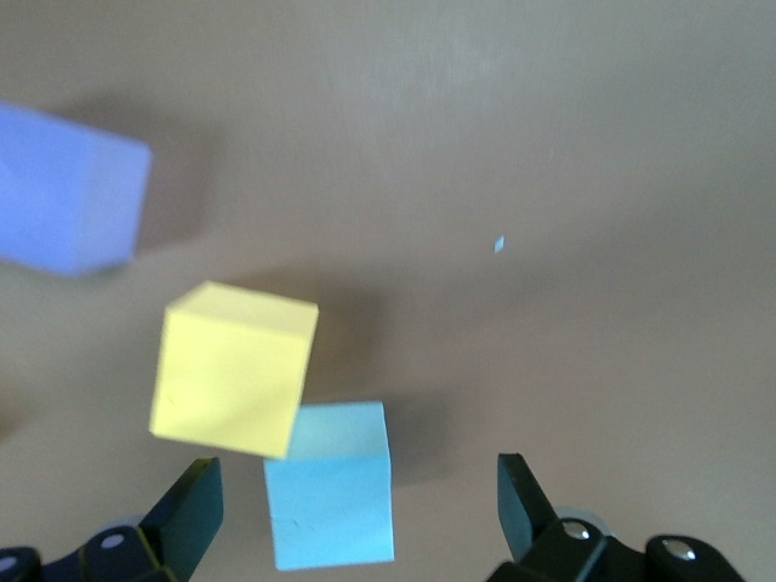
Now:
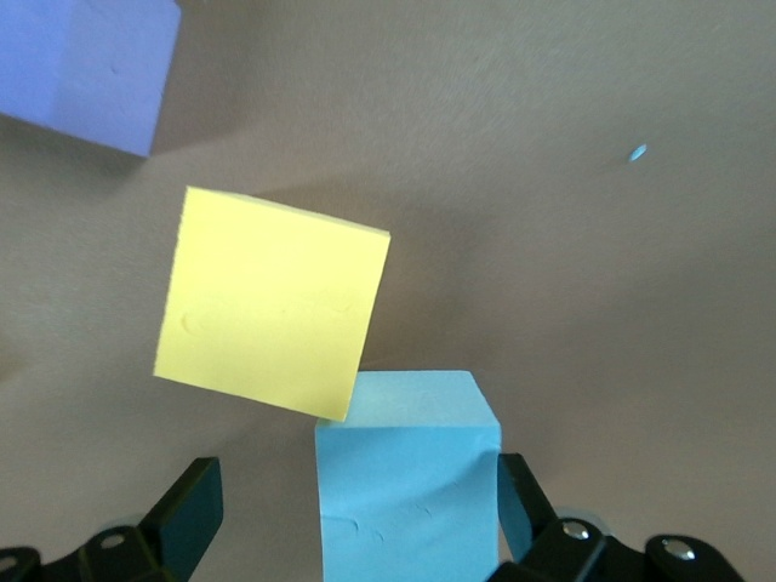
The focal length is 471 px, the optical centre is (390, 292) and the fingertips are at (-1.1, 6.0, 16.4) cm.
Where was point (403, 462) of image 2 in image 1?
[325, 480]
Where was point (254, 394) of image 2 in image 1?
[220, 441]
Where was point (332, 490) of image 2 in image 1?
[279, 501]
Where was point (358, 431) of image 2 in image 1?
[294, 463]
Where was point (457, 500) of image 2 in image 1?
[365, 505]
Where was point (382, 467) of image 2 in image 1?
[312, 485]
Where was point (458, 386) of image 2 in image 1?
[370, 418]
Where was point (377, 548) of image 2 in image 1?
[312, 538]
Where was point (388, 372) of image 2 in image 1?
[321, 406]
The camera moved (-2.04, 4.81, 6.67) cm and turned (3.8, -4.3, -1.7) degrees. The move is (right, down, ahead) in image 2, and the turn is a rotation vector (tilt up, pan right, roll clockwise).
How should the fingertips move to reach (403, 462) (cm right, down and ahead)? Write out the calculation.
In image 1: (325, 480)
Lens distortion: small
Corrected for the turn = (325, 480) rotated by (-3.8, 4.3, 1.7) degrees = (353, 514)
Shift in y = 514 − 462 = 52 px
Pixels from centre = 514 − 292 = 222 px
Depth = (focal length × move down − pixels from centre × move ahead) / shift = (471 × 4.81 − 222 × 6.67) / 52 = (2265.51 − 1480.74) / 52 = 784.77 / 52 = 15.1 cm
Right of the camera = (x − centre x) × depth / focal length = (403 − 390) × 15.1 / 471 = 0.4 cm
Down from the camera = (y − centre y) × depth / focal length = (462 − 292) × 15.1 / 471 = 5.5 cm
From the fingertips = (right, down, depth) − fingertips = (0.4, 5.5, 15.1) − (-1.1, 6.0, 16.4) = (1.5, -0.5, -1.3) cm
If I closed now, would that point be between the fingertips? yes
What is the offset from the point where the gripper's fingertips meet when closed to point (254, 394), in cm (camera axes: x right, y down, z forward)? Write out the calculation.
In image 1: (220, 441)
Lens distortion: small
Corrected for the turn = (220, 441) rotated by (-3.8, 4.3, 1.7) degrees = (251, 467)
Shift in y = 467 − 394 = 73 px
Pixels from centre = 467 − 292 = 175 px
Depth = (focal length × move down − pixels from centre × move ahead) / shift = (471 × 4.81 − 175 × 6.67) / 73 = (2265.51 − 1167.25) / 73 = 1098.26 / 73 = 15.0 cm
Right of the camera = (x − centre x) × depth / focal length = (254 − 390) × 15.0 / 471 = -4.3 cm
Down from the camera = (y − centre y) × depth / focal length = (394 − 292) × 15.0 / 471 = 3.2 cm
From the fingertips = (right, down, depth) − fingertips = (-4.3, 3.2, 15.0) − (-1.1, 6.0, 16.4) = (-3.2, -2.8, -1.4) cm
If I closed now, would that point be between the fingertips? no
